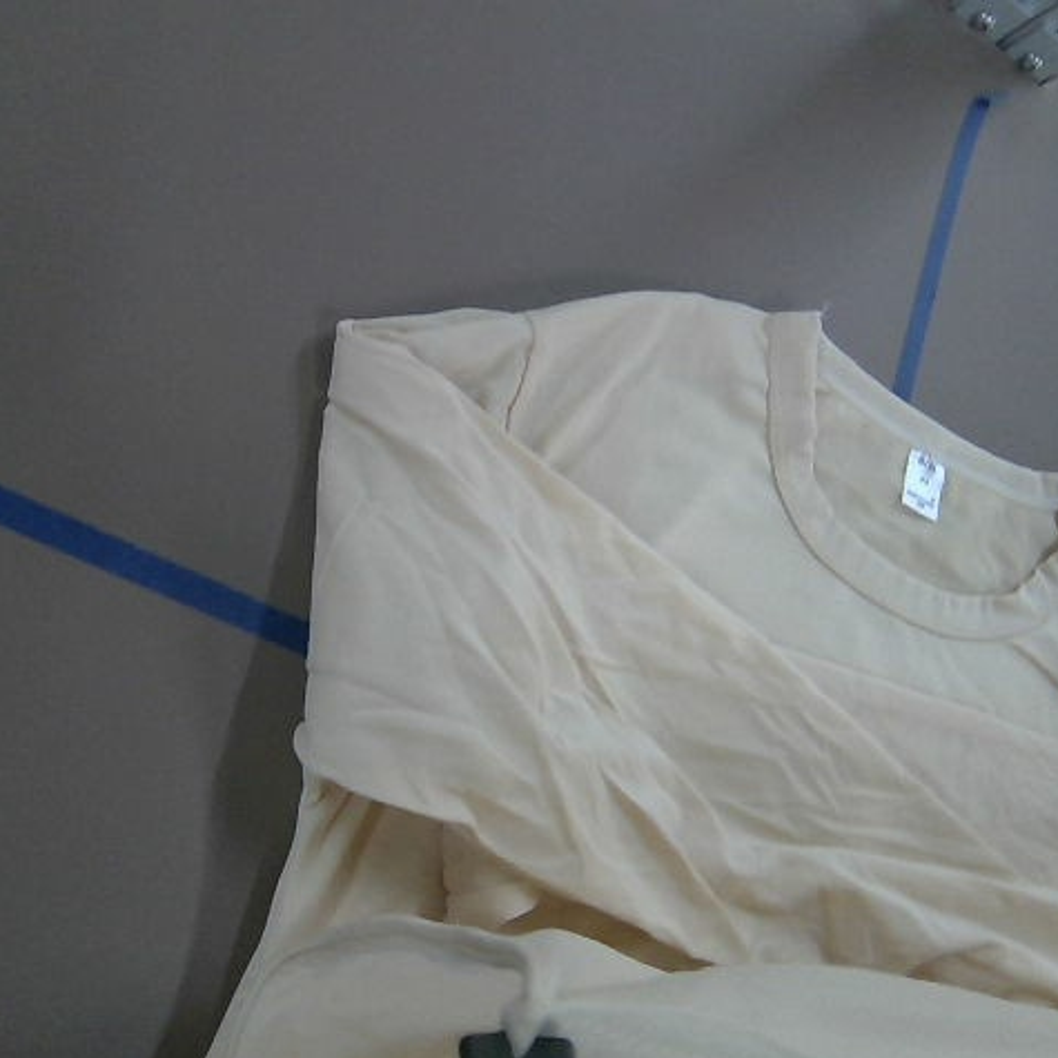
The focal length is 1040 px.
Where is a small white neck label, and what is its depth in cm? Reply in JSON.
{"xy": [925, 473], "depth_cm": 42.7}
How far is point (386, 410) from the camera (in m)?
0.330
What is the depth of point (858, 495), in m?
0.411
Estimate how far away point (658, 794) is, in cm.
33.8
